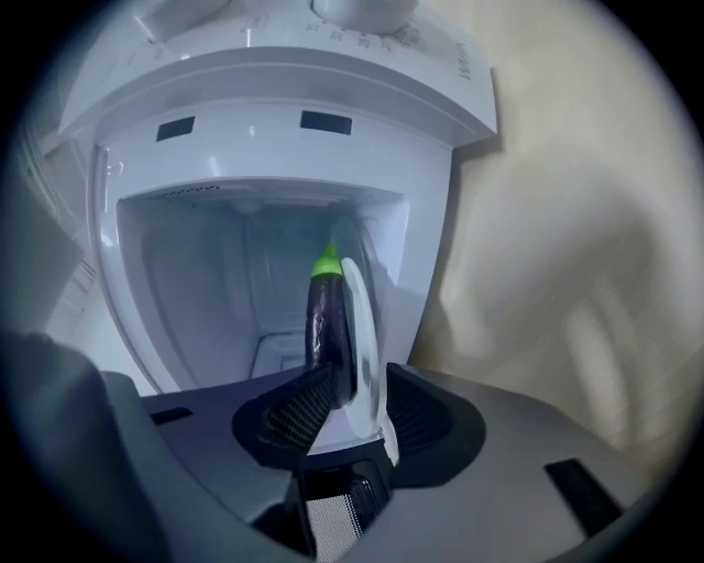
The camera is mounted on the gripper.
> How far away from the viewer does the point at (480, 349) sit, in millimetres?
90 millimeters
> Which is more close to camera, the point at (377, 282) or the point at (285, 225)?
the point at (377, 282)
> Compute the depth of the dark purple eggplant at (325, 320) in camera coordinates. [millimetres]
123 millimeters
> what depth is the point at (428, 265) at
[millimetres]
110 millimeters
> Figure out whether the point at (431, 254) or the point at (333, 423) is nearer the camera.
the point at (431, 254)
